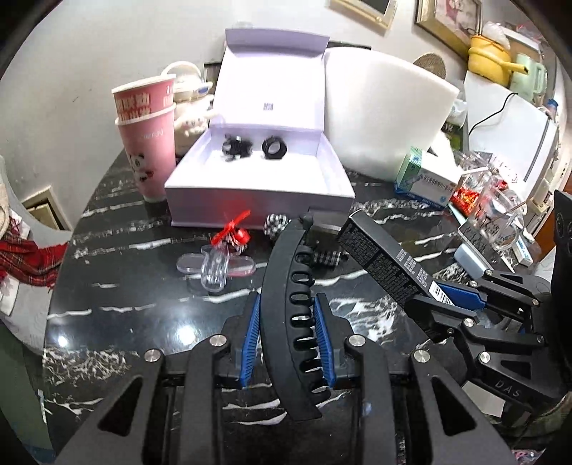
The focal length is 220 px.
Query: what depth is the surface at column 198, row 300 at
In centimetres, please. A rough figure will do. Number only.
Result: 19
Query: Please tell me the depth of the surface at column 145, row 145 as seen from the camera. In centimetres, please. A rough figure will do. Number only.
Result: 21
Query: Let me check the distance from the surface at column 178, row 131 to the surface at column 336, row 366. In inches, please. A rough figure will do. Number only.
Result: 16
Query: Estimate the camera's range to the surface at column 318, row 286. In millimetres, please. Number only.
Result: 221
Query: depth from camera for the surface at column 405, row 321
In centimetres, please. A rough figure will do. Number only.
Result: 20
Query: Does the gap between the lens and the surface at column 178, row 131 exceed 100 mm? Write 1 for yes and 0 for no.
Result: 1
